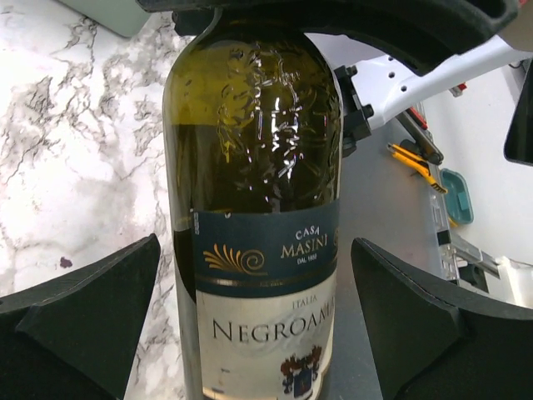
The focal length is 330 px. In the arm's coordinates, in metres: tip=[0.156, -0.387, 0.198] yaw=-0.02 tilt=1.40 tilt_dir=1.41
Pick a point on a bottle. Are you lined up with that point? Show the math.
Bottle: pixel (252, 102)
Going straight down, the gripper lands at: (254, 245)
Offset right in the image ~ -0.037 m
Offset up in the image ~ 0.024 m
Image right, in the arm's axes = (cos(yaw), sin(yaw)) = (cos(-0.02), sin(-0.02)) = (1.000, -0.020)
Image up, in the arm's axes = (-sin(yaw), cos(yaw)) = (0.020, 1.000)
Move = offset right * image right + offset up * image up = -0.037 * (1.000, -0.020) + 0.024 * (0.020, 1.000) = (-0.037, 0.025) m
Target = tip + move = (0.156, -0.387) + (-0.037, 0.025) = (0.119, -0.362) m
Distance to move = sqrt((-0.037)**2 + 0.025**2) = 0.045 m
Lined up (within 0.02 m)? 0.045 >= 0.02, so no
